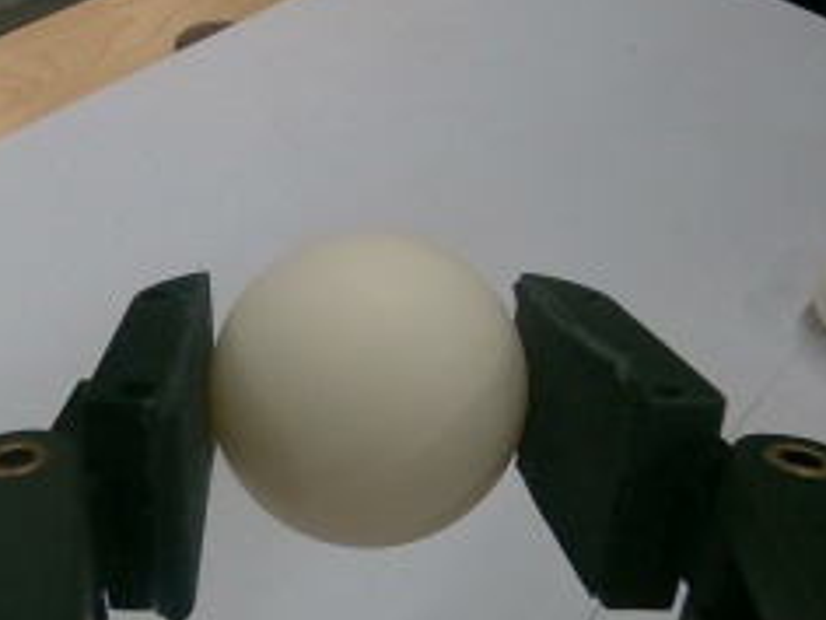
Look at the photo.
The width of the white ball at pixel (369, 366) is 4 cm.
